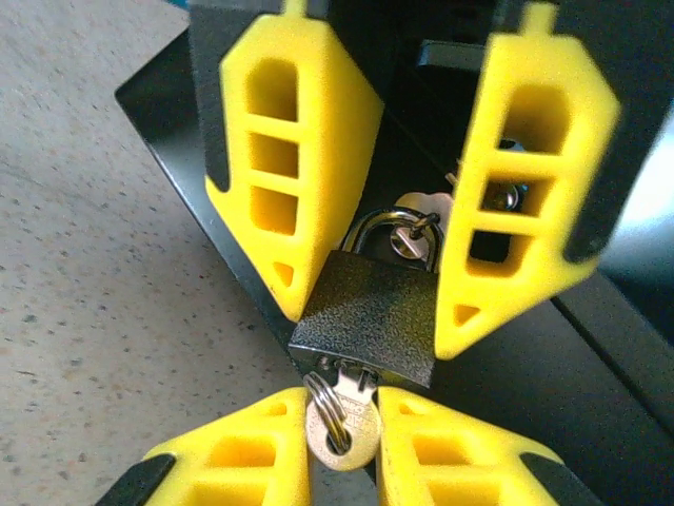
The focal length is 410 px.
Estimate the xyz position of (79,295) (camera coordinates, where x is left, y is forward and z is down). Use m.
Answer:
(0.123, 0.194, 0.018)

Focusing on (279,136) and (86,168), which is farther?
(86,168)

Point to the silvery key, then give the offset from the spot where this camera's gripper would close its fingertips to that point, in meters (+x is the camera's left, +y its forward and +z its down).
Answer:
[353,432], offset (-0.002, -0.012, 0.000)

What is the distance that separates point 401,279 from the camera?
91 mm

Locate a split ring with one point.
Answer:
(329, 406)

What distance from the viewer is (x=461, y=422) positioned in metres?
0.074

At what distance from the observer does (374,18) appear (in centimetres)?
7.9

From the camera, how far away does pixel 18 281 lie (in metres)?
0.182

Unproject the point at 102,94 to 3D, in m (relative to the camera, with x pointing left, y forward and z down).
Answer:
(0.168, 0.291, -0.116)

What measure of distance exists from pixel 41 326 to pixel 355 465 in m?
0.164

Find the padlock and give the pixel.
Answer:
(374, 316)

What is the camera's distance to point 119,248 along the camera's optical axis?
0.222 meters

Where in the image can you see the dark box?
(590, 401)

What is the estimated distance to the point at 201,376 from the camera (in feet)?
0.670

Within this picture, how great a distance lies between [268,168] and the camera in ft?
0.268

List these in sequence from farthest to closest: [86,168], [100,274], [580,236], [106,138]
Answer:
[106,138] → [86,168] → [100,274] → [580,236]

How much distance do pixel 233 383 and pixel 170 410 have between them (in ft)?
0.114

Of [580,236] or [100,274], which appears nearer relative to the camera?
[580,236]

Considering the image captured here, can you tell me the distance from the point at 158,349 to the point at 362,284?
5.81 inches

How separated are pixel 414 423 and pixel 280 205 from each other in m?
0.050

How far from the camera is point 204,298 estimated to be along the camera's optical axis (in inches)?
9.22
